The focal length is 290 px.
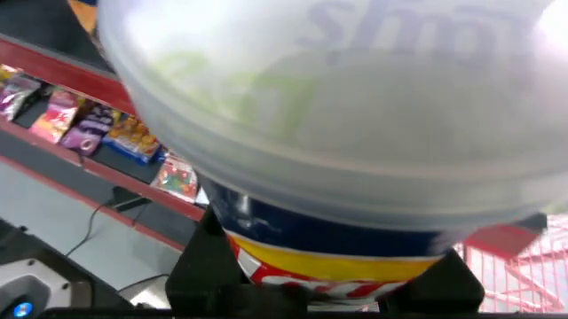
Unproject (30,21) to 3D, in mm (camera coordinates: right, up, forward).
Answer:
(-382, 213, 444)

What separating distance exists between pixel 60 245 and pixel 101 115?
2.225 feet

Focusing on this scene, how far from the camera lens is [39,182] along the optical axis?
1.268 metres

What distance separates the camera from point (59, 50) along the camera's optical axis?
40.1 centimetres

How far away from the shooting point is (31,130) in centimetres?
84.8

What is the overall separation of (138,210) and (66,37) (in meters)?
0.874

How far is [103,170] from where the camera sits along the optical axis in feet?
2.614

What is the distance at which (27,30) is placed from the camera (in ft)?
1.406

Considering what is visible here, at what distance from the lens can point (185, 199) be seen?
0.732m

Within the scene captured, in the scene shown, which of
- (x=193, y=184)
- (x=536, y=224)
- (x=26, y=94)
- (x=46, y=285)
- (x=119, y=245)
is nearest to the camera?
(x=536, y=224)

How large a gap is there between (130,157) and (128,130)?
7.7 centimetres

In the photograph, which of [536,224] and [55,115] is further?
[55,115]

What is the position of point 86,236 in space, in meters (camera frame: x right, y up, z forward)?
(-0.793, -0.305, 1.182)

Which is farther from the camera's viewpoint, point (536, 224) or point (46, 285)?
point (46, 285)

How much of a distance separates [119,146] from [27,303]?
48.7cm

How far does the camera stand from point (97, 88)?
380 millimetres

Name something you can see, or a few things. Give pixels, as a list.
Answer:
- clear plastic lid [337, 105]

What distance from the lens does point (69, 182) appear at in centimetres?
119.0
